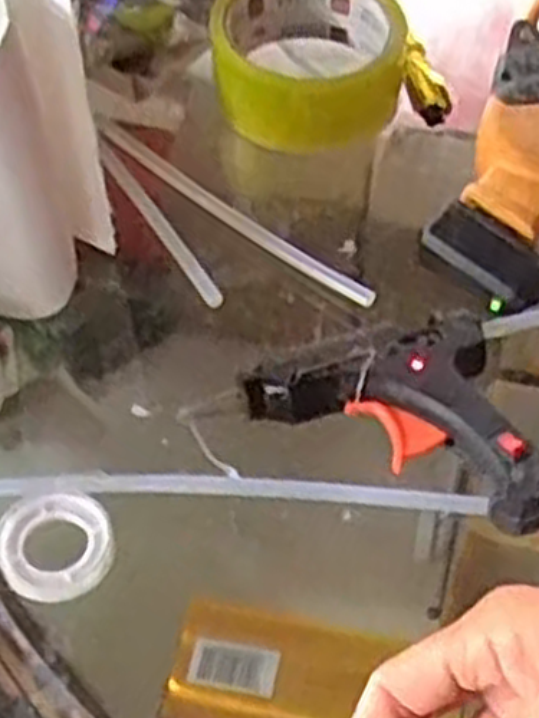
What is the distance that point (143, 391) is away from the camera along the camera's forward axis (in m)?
0.758

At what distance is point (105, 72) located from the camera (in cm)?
54.9

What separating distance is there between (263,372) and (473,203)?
4.93 inches

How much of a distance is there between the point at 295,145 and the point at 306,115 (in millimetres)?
18

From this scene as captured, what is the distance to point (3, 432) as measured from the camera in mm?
716

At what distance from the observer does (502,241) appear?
477 mm

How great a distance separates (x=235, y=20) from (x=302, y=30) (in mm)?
35

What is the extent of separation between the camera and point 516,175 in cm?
48.9

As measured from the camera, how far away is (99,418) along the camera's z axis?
0.742 meters

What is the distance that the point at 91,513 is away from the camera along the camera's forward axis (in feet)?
1.355

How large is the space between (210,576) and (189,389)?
0.534ft

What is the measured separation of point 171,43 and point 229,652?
0.291m

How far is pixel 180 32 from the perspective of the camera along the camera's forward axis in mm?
549

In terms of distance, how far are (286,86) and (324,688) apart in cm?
27.8

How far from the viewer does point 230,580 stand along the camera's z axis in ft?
2.133

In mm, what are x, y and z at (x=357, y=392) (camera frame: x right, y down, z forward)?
(34, 13, 430)

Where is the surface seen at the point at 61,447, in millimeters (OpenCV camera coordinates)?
(-135, 58, 730)

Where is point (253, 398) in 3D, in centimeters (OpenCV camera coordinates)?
(-0.6, 1.6, 43.0)
